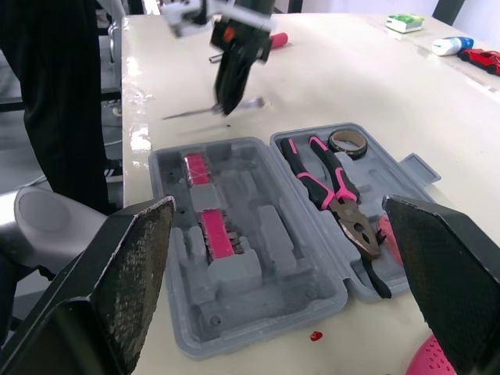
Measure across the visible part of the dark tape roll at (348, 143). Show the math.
True size ≈ 4.4 cm
Opposite edges: (329, 135), (366, 150)
Size in the image = √((366 − 329)² + (150 − 135)²) = 40 px
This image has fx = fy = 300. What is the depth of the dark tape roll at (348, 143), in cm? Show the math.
Distance = focal length × true size / size in the image = 300 × 4.4 / 40 = 33.0 cm
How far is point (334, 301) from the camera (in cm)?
20.5
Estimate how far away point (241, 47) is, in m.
0.30
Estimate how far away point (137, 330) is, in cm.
6.8
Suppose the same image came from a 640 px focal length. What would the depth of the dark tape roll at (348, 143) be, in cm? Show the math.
Distance = focal length × true size / size in the image = 640 × 4.4 / 40 = 70.4 cm
